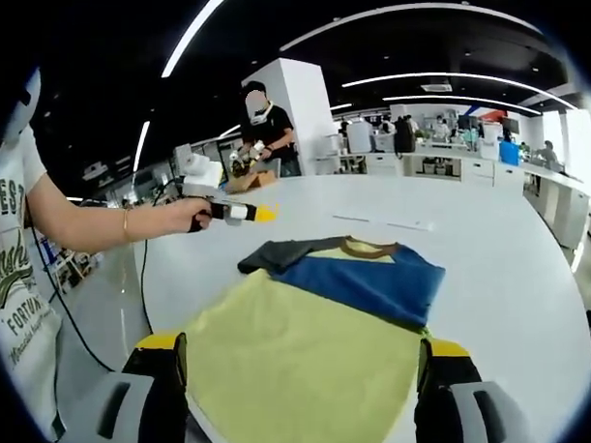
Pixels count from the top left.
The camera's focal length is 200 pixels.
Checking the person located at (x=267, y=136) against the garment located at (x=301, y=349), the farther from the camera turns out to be the person.
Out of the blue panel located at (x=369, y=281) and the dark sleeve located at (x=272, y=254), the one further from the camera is the dark sleeve.
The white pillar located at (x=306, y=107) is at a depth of 2744 millimetres.
